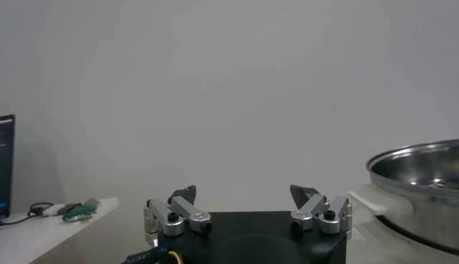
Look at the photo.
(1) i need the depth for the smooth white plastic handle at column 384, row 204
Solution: 304 millimeters.
